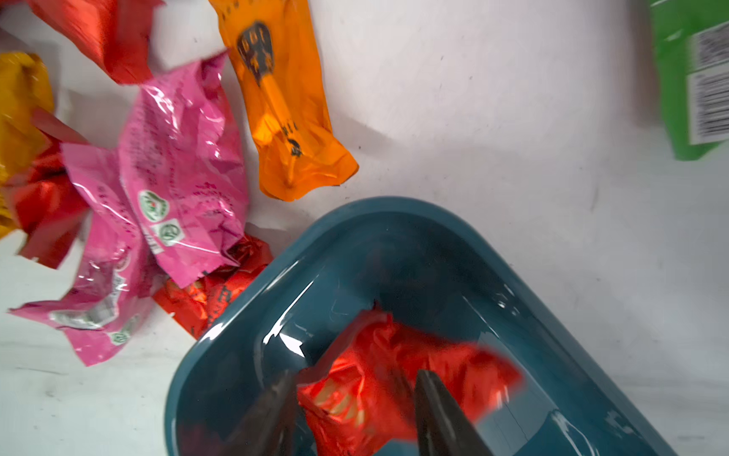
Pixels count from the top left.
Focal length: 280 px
What's the camera's distance to the point at 156,331 (cm)? Roughly is fine. Leave out the unit.
19
For this image, determine the depth of the point at 285,37. Use cm. Roughly is fine. Leave out the unit.
15
If I'm looking through this camera, how far away is the point at 107,179 (cm)? Roughly is fine. Leave out the unit.
14
I'd like the distance from the camera to the point at 49,137. Use cm. Roughly is fine. Leave out the unit.
14
Work out how far the point at 547,147 is from the camera's viewpoint. Use cm. Roughly is fine. Leave out the unit.
16
I'd like the distance from the camera to the point at 143,309. Use cm. Roughly is fine. Leave out the unit.
16
how far apart the point at 336,298 and the point at 285,37
Use cm. Roughly is fine. Leave out the unit.
14
How far does the camera sit from the point at 336,298 (cm)? Roughly is fine. Leave out the unit.
17
